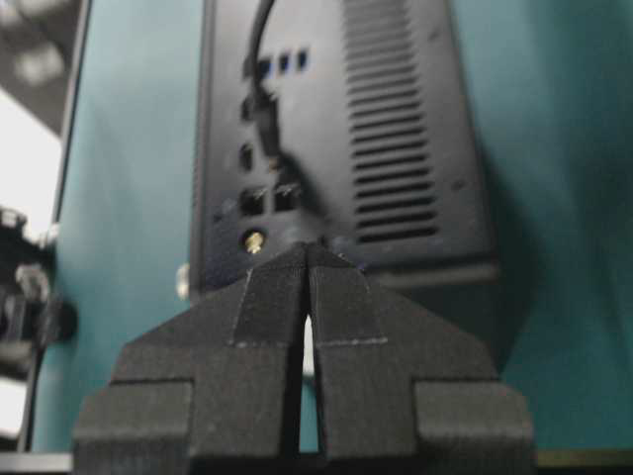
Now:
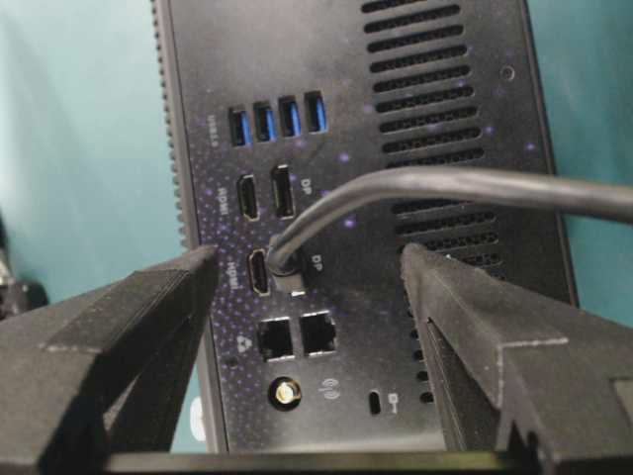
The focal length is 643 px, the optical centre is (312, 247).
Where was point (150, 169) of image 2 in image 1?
[182, 189]
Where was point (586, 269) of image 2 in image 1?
[548, 288]
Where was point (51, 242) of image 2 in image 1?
[86, 250]
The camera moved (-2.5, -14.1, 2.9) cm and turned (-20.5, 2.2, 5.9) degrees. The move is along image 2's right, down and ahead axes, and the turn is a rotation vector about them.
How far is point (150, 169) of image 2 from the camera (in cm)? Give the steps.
Same point in image 1: (182, 189)
Lens distortion: small
Corrected for the turn = (182, 189) rotated by (20.5, -2.2, -5.9) degrees = (123, -46)
Disparity in y = -46 - 169 = -215 px
Pixels from centre = -46 - 247 = -293 px
Depth = (focal length * move down - pixels from centre * move ahead) / disparity = (643 * (-14.1) - (-293) * 2.9) / (-215) = (-9066.3 - (-849.7)) / (-215) = -8216.6 / (-215) = 38.2 cm
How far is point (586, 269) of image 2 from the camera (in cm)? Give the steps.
Same point in image 1: (548, 288)
Lens distortion: small
Corrected for the turn = (548, 288) rotated by (20.5, -2.2, -5.9) degrees = (522, 29)
Disparity in y = 29 - 269 = -240 px
Pixels from centre = 29 - 247 = -218 px
Depth = (focal length * move down - pixels from centre * move ahead) / disparity = (643 * (-14.1) - (-218) * 2.9) / (-240) = (-9066.3 - (-632.2)) / (-240) = -8434.1 / (-240) = 35.1 cm
